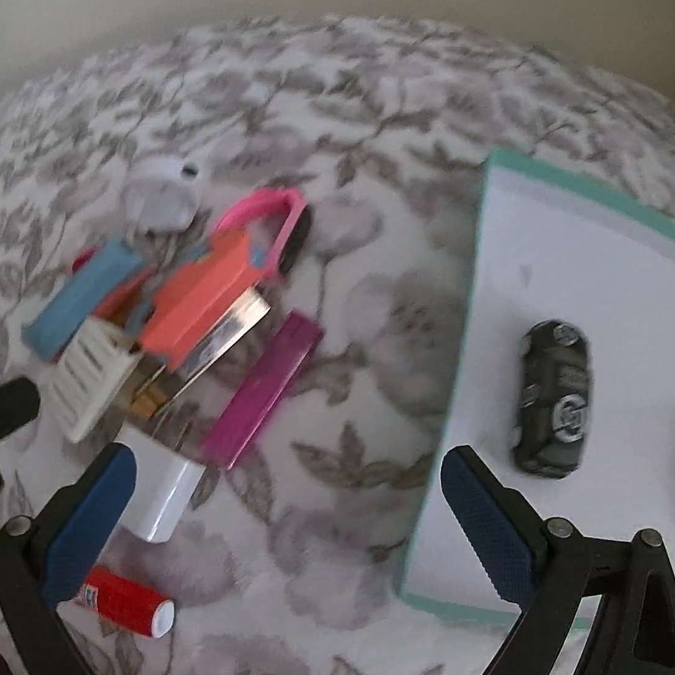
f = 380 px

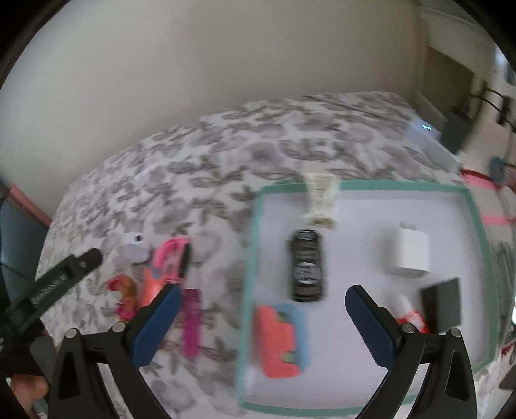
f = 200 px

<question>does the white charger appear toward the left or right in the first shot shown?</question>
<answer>Left</answer>
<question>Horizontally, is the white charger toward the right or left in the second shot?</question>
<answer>Right</answer>
